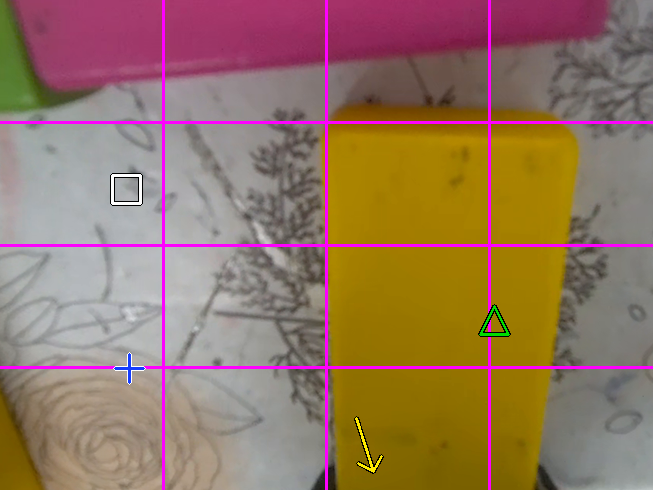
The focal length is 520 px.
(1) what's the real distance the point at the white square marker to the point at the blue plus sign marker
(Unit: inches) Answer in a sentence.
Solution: The point at the white square marker and the point at the blue plus sign marker sit about 1.2 inches from each other.
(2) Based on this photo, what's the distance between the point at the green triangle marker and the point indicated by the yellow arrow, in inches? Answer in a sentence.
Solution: The point at the green triangle marker and the point indicated by the yellow arrow are 1.1 inches apart.
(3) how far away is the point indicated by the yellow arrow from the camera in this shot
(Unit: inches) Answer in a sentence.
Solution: The point indicated by the yellow arrow sits 3.1 inches from the camera.
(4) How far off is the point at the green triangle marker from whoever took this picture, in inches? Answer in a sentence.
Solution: The scene depth at the point at the green triangle marker is 2.5 inches.
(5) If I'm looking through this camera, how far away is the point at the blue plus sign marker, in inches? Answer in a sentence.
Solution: The scene depth at the point at the blue plus sign marker is 3.8 inches.
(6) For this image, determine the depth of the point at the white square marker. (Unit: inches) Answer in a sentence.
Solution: From the viewpoint of this photo, the point at the white square marker is 3.2 inches away.
